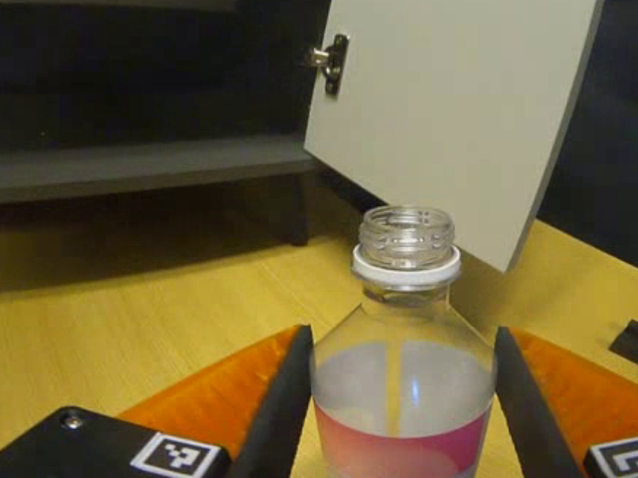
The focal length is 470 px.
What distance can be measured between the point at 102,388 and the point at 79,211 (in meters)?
0.309

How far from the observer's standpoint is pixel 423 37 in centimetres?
29.6

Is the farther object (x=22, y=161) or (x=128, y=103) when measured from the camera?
(x=128, y=103)

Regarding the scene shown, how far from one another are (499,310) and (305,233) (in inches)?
10.13

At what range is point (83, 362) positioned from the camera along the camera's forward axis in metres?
0.378

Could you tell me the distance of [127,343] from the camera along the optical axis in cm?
41.1

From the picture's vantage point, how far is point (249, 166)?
0.420 metres

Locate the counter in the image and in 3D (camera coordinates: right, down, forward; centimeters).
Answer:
(60, 320), at (-25.9, 10.6, 41.2)

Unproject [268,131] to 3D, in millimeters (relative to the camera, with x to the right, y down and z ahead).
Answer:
(-57, -129, 488)

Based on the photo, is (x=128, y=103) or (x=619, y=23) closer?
(x=128, y=103)

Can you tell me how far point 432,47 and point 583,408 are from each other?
0.283m

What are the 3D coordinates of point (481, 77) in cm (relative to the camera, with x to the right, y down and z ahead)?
(10.3, -11.5, 26.6)

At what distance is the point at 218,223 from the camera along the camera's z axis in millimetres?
610

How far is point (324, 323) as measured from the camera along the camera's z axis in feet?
1.573

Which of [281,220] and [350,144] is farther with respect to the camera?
[281,220]

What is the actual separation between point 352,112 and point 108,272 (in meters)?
0.335

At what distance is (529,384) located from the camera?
0.116 metres

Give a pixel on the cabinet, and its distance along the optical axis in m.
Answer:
[90,41], 0.496 m

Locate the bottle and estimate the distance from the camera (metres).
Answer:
(403, 398), 0.123 metres

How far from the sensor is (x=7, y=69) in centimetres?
45.6
